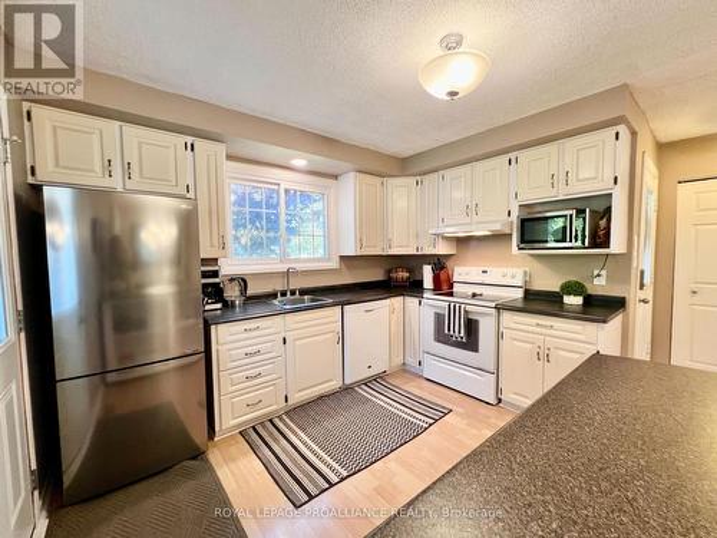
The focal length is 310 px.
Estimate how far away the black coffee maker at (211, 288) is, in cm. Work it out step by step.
Endpoints: (209, 265), (214, 310)
Physical size ~ 37.7 cm
Size in pixels = sqrt((214 - 209)**2 + (310 - 265)**2) = 45 px
Distance = focal length * physical size / size in pixels = 310 * 37.7 / 45 = 259.7 cm
